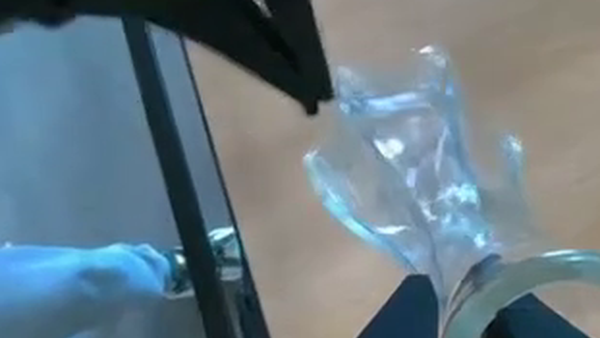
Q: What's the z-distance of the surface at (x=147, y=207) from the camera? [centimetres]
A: approximately 154.8 centimetres
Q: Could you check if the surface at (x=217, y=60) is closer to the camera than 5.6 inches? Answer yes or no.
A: no
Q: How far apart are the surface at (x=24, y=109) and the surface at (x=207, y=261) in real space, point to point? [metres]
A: approximately 1.732 metres
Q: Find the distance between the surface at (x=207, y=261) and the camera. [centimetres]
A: approximately 23.1 centimetres
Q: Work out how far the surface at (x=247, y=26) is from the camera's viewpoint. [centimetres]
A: approximately 16.2 centimetres
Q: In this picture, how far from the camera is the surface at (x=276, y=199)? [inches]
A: approximately 10.1 inches
